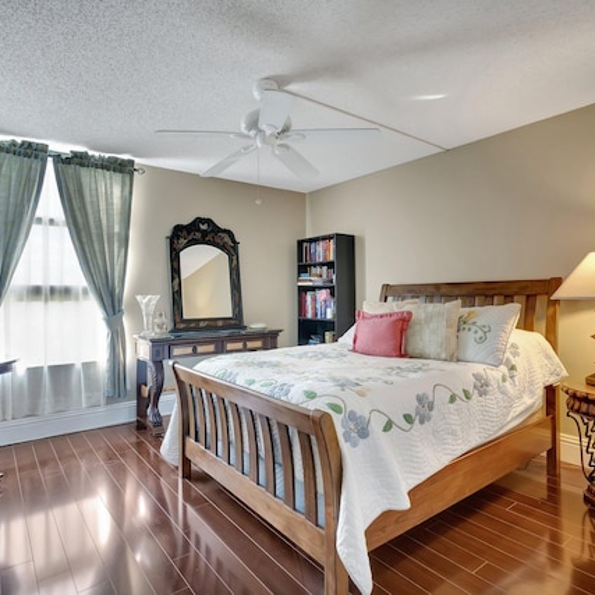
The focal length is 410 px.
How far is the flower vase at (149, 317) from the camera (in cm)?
389.3
